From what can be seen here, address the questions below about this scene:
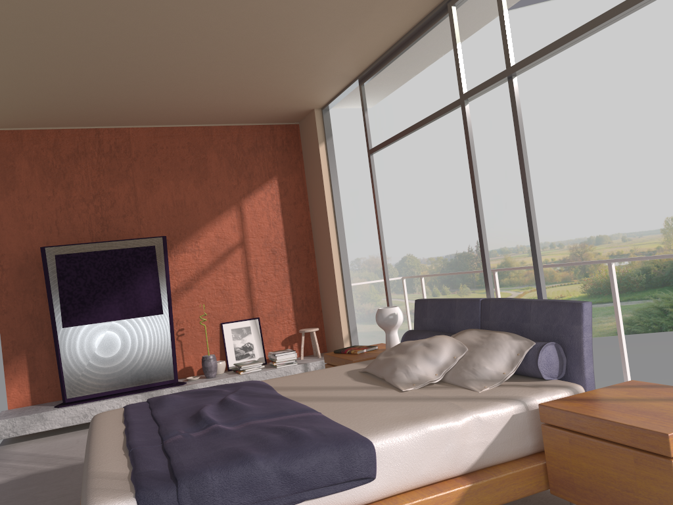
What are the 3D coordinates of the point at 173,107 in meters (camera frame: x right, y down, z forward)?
(-1.70, -1.52, 6.10)

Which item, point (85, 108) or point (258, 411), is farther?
point (85, 108)

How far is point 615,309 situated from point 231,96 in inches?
161

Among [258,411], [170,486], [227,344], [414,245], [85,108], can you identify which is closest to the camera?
[170,486]

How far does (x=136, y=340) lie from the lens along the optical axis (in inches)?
235

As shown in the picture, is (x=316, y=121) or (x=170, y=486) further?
(x=316, y=121)

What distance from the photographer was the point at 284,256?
7.12 m

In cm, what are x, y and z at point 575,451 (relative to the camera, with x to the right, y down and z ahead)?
(96, 80, 234)

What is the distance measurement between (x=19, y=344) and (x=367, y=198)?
1890cm

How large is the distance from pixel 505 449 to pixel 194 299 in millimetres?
4770

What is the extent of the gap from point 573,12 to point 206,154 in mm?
19666

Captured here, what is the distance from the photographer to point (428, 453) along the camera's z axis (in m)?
2.40

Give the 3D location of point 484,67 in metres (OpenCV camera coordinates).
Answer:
(5.75, -7.18, 22.62)

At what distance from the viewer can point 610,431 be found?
216 cm

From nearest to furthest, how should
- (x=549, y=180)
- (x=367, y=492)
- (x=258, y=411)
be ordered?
(x=367, y=492) < (x=258, y=411) < (x=549, y=180)

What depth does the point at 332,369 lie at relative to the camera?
4.05 m

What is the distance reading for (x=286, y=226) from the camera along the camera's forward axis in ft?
23.5

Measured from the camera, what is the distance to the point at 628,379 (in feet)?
13.6

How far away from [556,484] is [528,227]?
1.83 meters

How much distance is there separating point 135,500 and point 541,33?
23.6 metres

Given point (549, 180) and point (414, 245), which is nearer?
point (549, 180)

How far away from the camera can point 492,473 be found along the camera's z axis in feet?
8.13

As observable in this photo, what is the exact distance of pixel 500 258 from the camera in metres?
22.5
